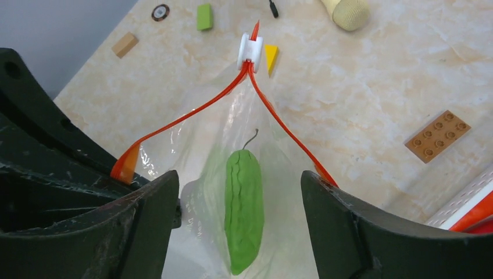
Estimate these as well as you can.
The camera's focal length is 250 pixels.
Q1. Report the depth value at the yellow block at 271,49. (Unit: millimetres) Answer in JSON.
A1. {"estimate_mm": 391}

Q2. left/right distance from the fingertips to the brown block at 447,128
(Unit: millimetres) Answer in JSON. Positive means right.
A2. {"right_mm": 243}

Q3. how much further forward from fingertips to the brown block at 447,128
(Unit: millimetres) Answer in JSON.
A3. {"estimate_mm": 121}

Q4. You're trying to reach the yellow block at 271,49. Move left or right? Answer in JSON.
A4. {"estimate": "right"}

